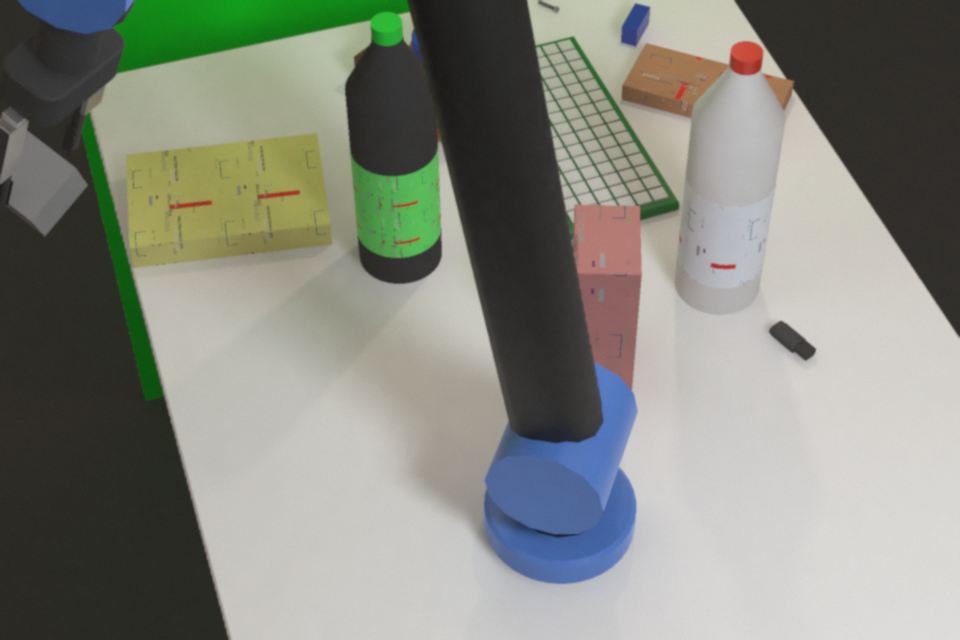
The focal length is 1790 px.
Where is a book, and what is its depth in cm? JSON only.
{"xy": [226, 200], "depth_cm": 190.9}
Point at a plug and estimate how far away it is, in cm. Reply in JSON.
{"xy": [792, 340], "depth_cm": 179.2}
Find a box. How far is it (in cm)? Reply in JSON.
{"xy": [610, 282], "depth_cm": 164.5}
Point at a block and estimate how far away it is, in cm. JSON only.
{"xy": [635, 24], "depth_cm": 210.3}
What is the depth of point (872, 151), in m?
3.293
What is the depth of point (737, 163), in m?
1.675
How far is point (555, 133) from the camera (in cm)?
199.4
